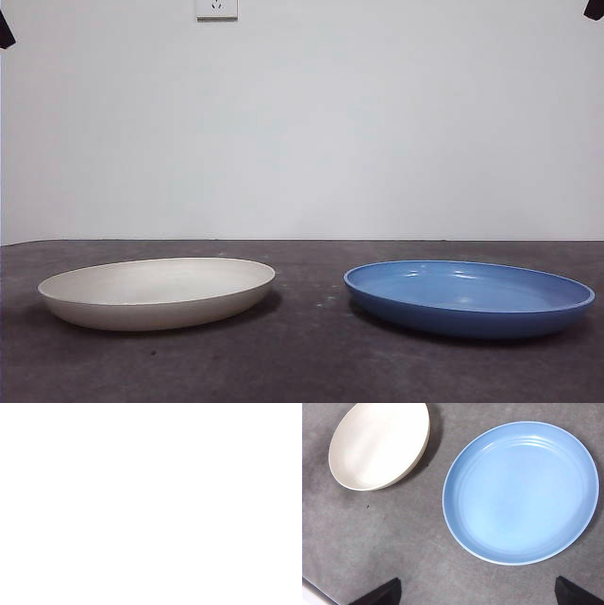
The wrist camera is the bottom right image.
How far vertically does the white plate at pixel (380, 442) sit from the gripper's forward line, in the gripper's own frame, in inches?
Up 2.1in
Work out how far the gripper fingertips are from the blue plate at pixel (521, 492). (Unit: inches)
Approximately 9.0in
Checking alignment with the white plate at pixel (380, 442): does the arm go left or right?
Left
